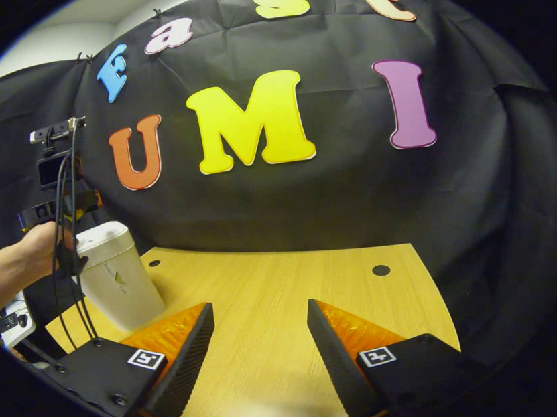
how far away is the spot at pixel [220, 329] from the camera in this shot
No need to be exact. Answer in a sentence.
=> Seen from the camera, the spot at pixel [220, 329] lies at a depth of 411 mm.
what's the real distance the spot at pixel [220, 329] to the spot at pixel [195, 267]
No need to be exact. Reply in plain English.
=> Straight-line distance, the spot at pixel [220, 329] to the spot at pixel [195, 267]: 325 mm.
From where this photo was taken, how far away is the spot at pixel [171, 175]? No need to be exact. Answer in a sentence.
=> From where the picture was taken, the spot at pixel [171, 175] is about 641 mm away.
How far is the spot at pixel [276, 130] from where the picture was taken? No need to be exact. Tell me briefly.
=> The spot at pixel [276, 130] sits 545 mm from the camera.
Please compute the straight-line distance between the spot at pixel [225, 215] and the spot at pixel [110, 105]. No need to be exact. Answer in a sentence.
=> The distance of the spot at pixel [225, 215] from the spot at pixel [110, 105] is about 731 mm.
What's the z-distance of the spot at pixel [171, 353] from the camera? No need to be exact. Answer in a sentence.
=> The photo places the spot at pixel [171, 353] at a depth of 74 mm.
